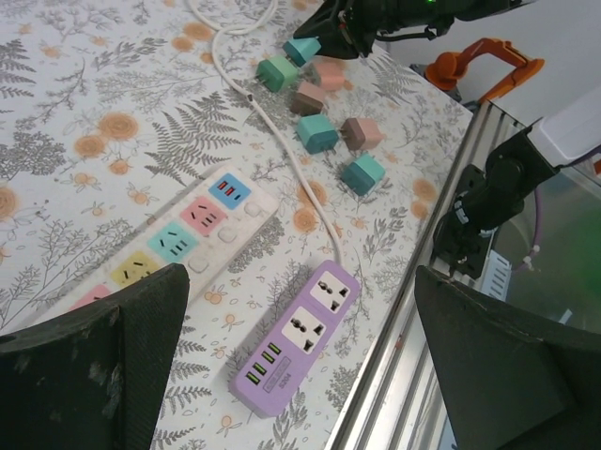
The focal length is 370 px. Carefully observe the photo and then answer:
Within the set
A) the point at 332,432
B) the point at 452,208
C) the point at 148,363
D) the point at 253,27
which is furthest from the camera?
the point at 253,27

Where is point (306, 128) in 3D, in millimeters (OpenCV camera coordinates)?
(13, -127, 480)

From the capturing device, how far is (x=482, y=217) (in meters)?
0.486

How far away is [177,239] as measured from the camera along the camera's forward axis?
34.4 centimetres

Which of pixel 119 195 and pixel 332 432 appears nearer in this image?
pixel 332 432

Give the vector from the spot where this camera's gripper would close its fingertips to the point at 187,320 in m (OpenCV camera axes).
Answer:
(-0.104, 0.070, 0.193)

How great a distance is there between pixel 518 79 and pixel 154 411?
776 millimetres

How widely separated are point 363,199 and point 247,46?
0.297m

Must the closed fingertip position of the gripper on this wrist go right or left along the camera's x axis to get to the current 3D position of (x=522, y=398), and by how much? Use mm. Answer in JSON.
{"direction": "right", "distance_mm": 45}

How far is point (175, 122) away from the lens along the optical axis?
445mm

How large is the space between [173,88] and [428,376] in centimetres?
46.0

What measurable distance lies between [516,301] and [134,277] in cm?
46.9

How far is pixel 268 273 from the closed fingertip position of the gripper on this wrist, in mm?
247

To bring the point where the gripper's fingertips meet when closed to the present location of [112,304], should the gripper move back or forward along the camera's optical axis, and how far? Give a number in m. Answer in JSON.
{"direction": "back", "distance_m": 0.050}

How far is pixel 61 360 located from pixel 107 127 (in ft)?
1.320

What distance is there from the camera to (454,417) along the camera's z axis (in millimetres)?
109

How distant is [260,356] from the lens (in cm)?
32.0

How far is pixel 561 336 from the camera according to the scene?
0.247ft

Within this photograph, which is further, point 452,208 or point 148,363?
point 452,208

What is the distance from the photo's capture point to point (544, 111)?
67.9cm

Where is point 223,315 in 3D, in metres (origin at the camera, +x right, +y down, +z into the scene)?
(-0.072, 0.087, 0.356)

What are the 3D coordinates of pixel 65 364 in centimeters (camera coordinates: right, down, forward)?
(-4.7, 2.8, 7.4)

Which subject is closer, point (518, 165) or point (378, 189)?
point (518, 165)

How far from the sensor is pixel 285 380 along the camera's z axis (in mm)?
317

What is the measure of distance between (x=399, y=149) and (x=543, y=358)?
52.1 cm

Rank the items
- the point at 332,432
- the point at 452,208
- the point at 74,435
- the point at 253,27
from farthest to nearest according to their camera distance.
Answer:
the point at 253,27 > the point at 452,208 > the point at 332,432 > the point at 74,435

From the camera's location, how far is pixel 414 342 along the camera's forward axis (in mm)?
411
